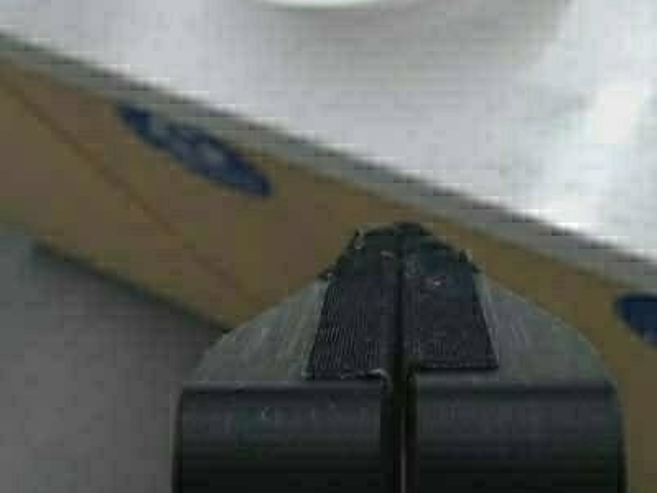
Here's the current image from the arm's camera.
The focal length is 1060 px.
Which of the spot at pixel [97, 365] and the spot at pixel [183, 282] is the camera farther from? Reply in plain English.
Comparing the spot at pixel [183, 282] and the spot at pixel [97, 365], the more distant object is the spot at pixel [97, 365].

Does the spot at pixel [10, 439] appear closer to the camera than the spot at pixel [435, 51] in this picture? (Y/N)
N

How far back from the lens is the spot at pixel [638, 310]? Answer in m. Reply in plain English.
Along the camera's viewing axis, the spot at pixel [638, 310] is 0.434 metres out.

